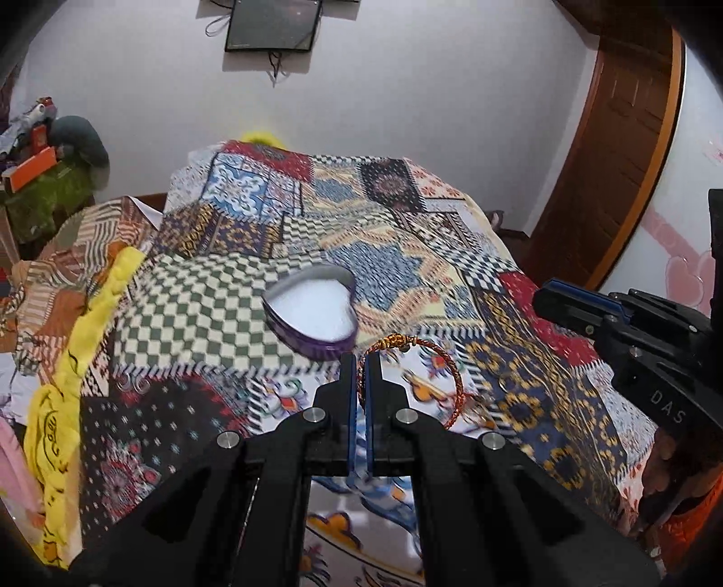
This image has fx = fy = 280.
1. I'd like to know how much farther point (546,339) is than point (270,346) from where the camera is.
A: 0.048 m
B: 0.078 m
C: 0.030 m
A
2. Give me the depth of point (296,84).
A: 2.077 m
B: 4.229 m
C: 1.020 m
C
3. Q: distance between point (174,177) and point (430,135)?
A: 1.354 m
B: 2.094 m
A
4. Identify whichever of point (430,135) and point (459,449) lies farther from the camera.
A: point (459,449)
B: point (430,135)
B
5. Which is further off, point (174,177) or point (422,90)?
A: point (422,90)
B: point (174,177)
A
